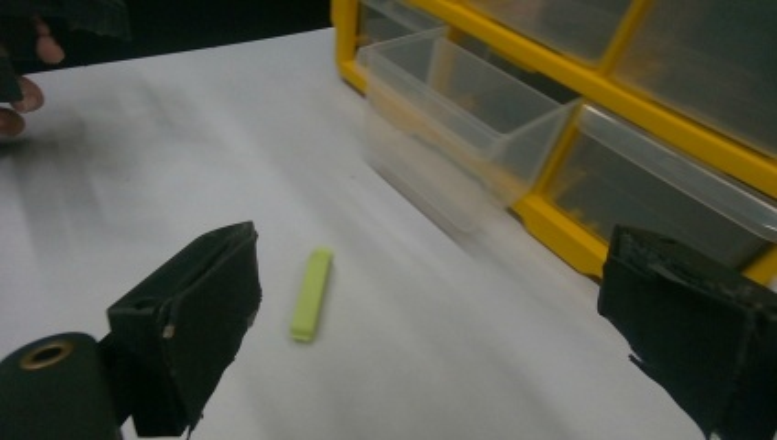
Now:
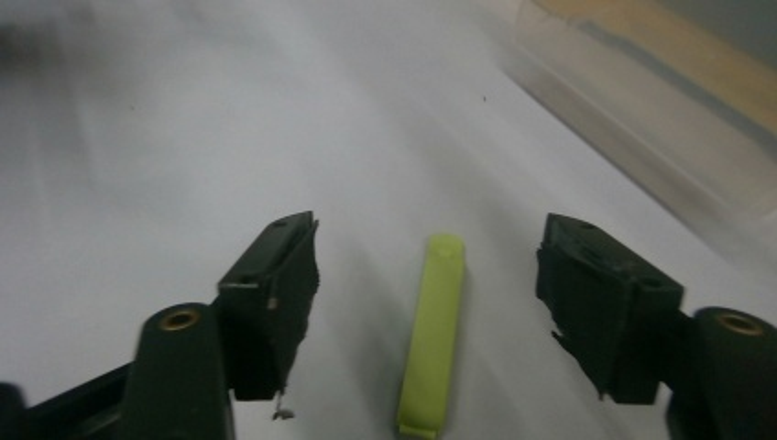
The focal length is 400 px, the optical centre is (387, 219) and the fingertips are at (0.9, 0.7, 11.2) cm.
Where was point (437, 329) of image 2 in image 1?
[312, 290]
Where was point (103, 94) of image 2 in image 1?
[107, 171]
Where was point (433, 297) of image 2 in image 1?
[311, 275]
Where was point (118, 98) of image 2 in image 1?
[117, 173]
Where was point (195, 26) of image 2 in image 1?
[168, 130]
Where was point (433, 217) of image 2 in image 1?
[317, 239]
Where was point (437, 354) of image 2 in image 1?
[310, 301]
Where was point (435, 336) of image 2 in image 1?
[310, 293]
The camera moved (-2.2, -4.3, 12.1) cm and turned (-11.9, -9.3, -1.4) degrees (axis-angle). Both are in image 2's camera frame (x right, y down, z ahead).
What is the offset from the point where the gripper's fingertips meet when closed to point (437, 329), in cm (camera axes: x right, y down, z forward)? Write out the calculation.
Match in image 1: (312, 290)
Lens distortion: small
Without the rotation = (312, 290) rotated by (11.9, 9.3, 1.4) degrees = (378, 205)
Shift in y = 205 - 329 = -124 px
Pixels from centre = 205 - 219 = -14 px
Depth = (focal length × move down - pixels from centre × move ahead) / shift = (400 × (-4.3) - (-14) × 12.1) / (-124) = (-1720 - (-169.4)) / (-124) = -1550.6 / (-124) = 12.5 cm
Right of the camera = (x - centre x) × depth / focal length = (437 - 387) × 12.5 / 400 = 1.6 cm
Down from the camera = (y - centre y) × depth / focal length = (329 - 219) × 12.5 / 400 = 3.4 cm
From the fingertips = (right, down, depth) - fingertips = (1.6, 3.4, 12.5) - (0.9, 0.7, 11.2) = (0.7, 2.7, 1.3) cm
Between the fingers? no
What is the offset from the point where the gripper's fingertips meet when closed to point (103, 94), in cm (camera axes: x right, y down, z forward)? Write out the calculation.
Match in image 1: (107, 171)
Lens distortion: small
Without the rotation = (107, 171) rotated by (11.9, 9.3, 1.4) degrees = (187, 86)
Shift in x = 187 - 103 = 84 px
Pixels from centre = 187 - 387 = -200 px
Depth = (focal length × move right - pixels from centre × move ahead) / shift = (400 × (-2.2) - (-200) × 12.1) / 84 = (-880 - (-2420)) / 84 = 1540 / 84 = 18.3 cm
Right of the camera ≈ -13.2 cm
Down from the camera ≈ -5.8 cm
From the fingertips = (right, down, depth) - fingertips = (-13.2, -5.8, 18.3) - (0.9, 0.7, 11.2) = (-14.1, -6.5, 7.1) cm
Between the fingers? no
